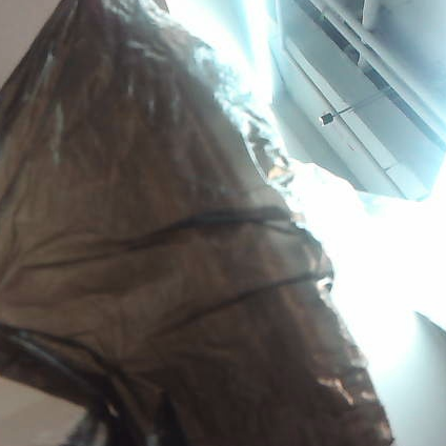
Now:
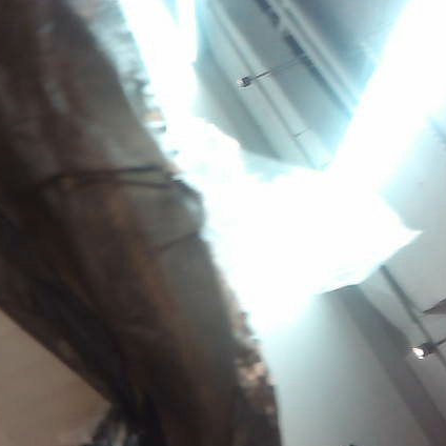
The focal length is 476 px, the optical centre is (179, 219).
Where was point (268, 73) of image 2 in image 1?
[351, 108]
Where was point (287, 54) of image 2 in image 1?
[369, 88]
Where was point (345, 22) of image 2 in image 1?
[431, 52]
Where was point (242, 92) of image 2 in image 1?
[324, 128]
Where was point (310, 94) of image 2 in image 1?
[398, 127]
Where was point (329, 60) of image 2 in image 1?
[416, 91]
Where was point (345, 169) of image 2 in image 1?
[443, 203]
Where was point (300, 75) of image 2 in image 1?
[385, 108]
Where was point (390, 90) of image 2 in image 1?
out of view
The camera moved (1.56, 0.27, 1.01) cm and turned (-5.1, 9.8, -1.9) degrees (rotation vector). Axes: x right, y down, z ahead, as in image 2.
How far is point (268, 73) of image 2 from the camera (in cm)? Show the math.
Same point in image 1: (351, 108)
Lens distortion: small
With the camera's turn undone = (351, 108) rotated by (5.1, -9.8, 1.9) degrees = (271, 73)
Disparity in x = 271 - 268 = 3 px, too small to triangulate
Depth by eye ≈ 485.9 cm
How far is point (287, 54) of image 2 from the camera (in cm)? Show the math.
Same point in image 1: (369, 88)
Lens distortion: small
With the camera's turn undone = (369, 88) rotated by (5.1, -9.8, 1.9) degrees = (288, 54)
Disparity in x = 288 - 287 = 1 px, too small to triangulate
Depth by eye ≈ 494.5 cm
